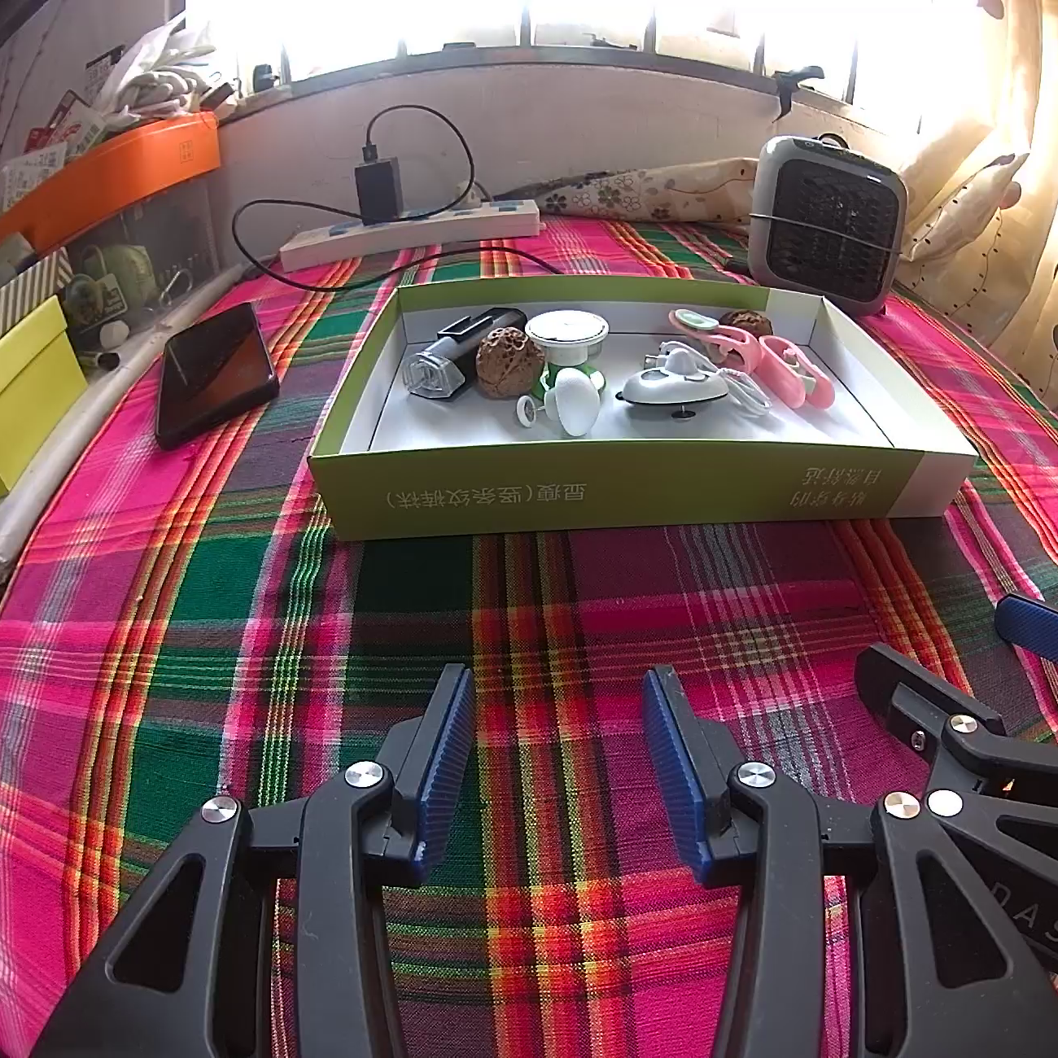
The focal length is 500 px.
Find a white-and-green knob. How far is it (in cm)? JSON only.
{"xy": [575, 398], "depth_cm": 17.7}
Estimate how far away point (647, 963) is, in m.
0.083
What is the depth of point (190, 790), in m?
0.102
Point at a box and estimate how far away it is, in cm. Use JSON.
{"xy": [605, 491], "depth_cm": 14.8}
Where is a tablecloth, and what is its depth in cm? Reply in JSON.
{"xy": [175, 619], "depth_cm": 13.8}
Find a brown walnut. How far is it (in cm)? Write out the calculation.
Pixel: (509, 361)
Edge pixels: (475, 363), (544, 363)
Size in pixels = 544 - 475 = 69 px
Real size ≈ 2.8 cm
Depth = focal length * real size / size in pixels = 500 * 2.8 / 69 = 20.3 cm
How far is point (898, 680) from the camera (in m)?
0.108
